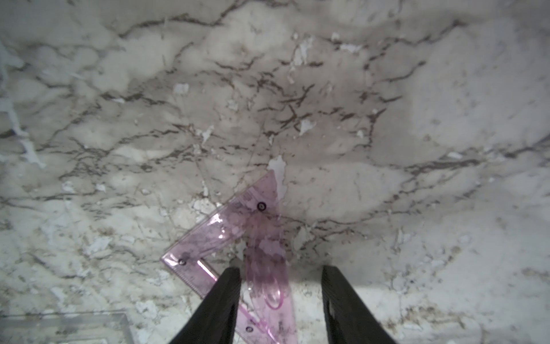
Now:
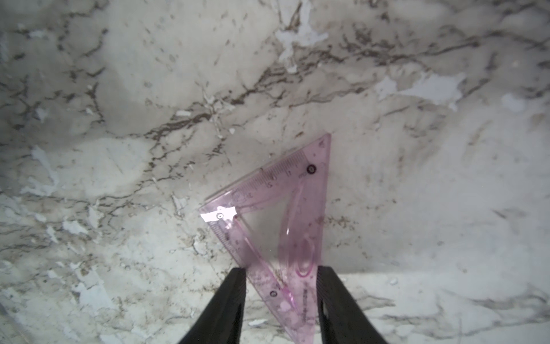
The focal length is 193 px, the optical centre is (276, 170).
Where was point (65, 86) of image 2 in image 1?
[348, 104]
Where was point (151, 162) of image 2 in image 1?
[397, 194]
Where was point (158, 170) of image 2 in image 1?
[399, 203]
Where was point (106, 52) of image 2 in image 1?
[411, 82]
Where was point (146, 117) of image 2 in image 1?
[416, 152]
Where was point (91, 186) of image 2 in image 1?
[317, 207]
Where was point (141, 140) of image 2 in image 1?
[399, 172]
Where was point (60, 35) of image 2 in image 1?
[373, 56]
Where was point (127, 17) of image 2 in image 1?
[451, 56]
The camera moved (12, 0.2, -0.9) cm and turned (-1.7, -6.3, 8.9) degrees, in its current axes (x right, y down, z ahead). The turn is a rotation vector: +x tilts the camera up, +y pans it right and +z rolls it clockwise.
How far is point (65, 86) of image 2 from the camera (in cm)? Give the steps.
Same point in image 1: (348, 104)
Lens distortion: small
Without the rotation = (348, 104) rotated by (1.7, 6.3, -8.9) degrees = (362, 82)
Disparity in x = 362 - 65 = 297 px
Pixels from centre = 362 - 276 = 86 px
Depth = (focal length × move right - pixels from centre × move ahead) / disparity = (193 × 12 - 86 × (-0.9)) / 297 = (2316 - (-77.4)) / 297 = 2393.4 / 297 = 8.1 cm
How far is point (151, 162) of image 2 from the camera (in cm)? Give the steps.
Same point in image 1: (397, 194)
Lens distortion: small
Without the rotation = (397, 194) rotated by (1.7, 6.3, -8.9) degrees = (431, 168)
Disparity in x = 431 - 151 = 280 px
Pixels from centre = 431 - 276 = 155 px
Depth = (focal length × move right - pixels from centre × move ahead) / disparity = (193 × 12 - 155 × (-0.9)) / 280 = (2316 - (-139.5)) / 280 = 2455.5 / 280 = 8.8 cm
